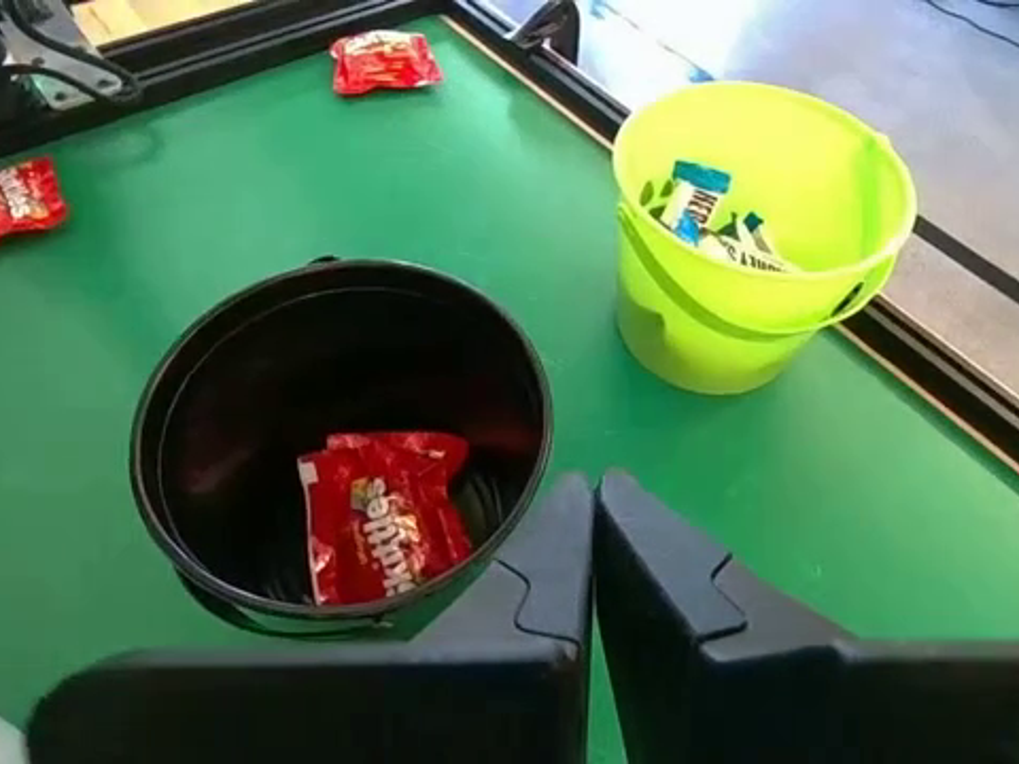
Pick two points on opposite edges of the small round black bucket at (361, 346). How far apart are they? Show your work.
Physical span ≈ 14.1 cm
Opposite edges: (153, 538), (528, 344)
Apparent span = √((528 - 153)² + (538 - 344)²) = 422 px
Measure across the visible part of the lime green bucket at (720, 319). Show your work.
Physical span ≈ 16.0 cm
Opposite edges: (762, 86), (770, 379)
Apparent span = √((770 - 762)² + (379 - 86)²) = 293 px
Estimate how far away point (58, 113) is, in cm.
49.1
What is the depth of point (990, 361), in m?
1.531
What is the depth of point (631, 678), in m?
0.080
